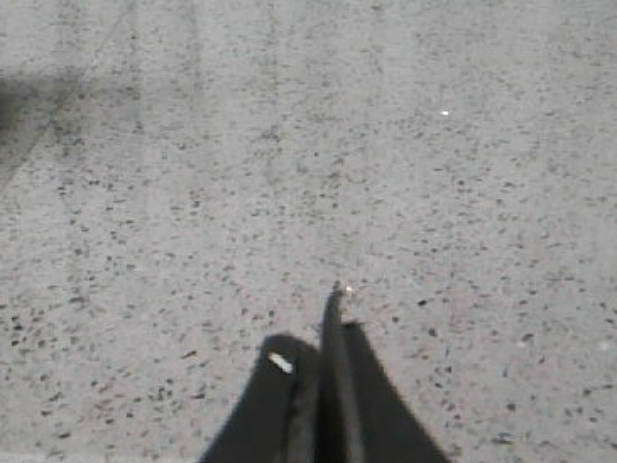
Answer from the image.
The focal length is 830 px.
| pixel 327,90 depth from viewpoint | 33.0 cm |
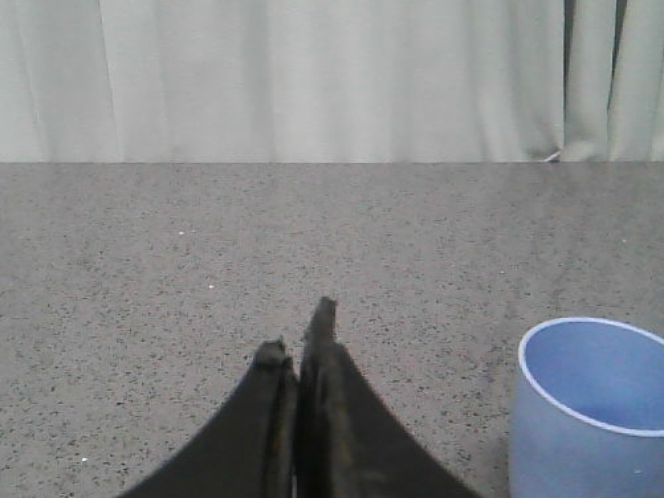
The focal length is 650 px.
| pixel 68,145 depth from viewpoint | 75.5 cm |
